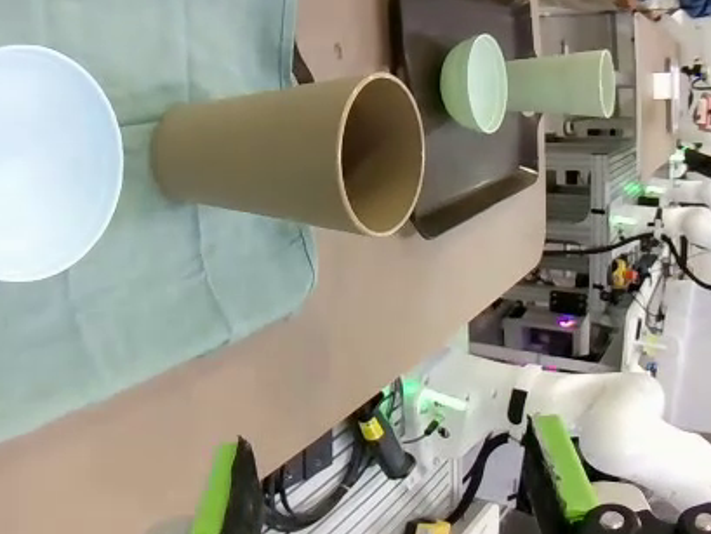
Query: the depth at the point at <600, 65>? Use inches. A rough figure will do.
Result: 27 in
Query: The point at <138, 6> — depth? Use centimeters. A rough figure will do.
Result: 37 cm
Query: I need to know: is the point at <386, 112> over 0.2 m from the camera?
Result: yep
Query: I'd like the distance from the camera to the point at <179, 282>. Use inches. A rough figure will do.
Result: 18 in
